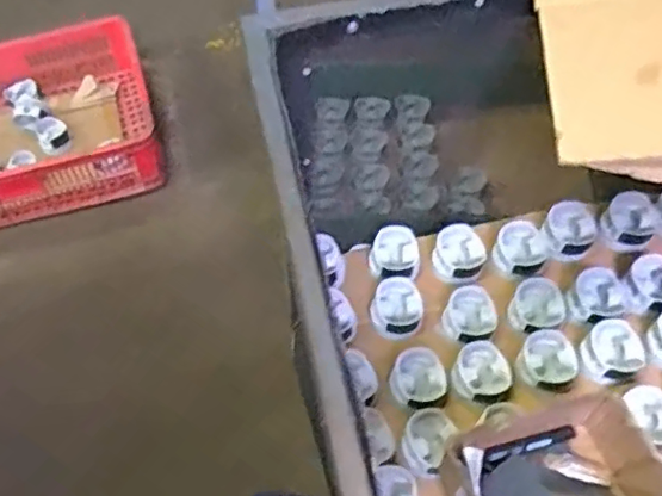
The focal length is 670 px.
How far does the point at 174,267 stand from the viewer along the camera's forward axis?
135.3 cm

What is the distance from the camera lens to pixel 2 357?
125.8cm

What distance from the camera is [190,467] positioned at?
1309 mm

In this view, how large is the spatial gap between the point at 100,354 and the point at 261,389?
33.6cm

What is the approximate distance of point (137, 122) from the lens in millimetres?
1542

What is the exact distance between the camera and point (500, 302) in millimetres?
986

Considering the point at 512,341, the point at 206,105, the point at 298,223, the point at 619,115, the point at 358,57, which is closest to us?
the point at 298,223

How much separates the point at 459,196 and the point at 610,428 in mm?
698

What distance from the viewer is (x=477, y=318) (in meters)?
0.934

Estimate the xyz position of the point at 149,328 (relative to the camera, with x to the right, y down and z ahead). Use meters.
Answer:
(-0.376, 0.167, 1.336)

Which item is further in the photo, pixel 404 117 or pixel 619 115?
pixel 404 117

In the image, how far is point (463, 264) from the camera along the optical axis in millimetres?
994

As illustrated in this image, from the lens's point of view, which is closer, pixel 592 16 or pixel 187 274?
pixel 592 16

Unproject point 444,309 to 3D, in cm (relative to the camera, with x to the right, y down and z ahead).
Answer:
(15.7, 8.9, 95.8)

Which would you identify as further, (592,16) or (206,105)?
(206,105)

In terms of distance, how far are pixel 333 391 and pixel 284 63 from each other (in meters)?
0.408

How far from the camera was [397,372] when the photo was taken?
0.884 m

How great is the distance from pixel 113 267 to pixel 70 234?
0.113 m

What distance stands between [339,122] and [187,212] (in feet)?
1.235

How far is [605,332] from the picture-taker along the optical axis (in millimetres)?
923

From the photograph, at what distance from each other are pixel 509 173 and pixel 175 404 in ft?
2.692

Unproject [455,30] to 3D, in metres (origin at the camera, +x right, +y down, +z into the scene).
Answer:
(0.251, -0.447, 1.468)

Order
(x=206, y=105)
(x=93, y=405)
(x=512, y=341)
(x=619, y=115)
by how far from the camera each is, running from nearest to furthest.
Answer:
(x=619, y=115) → (x=512, y=341) → (x=93, y=405) → (x=206, y=105)
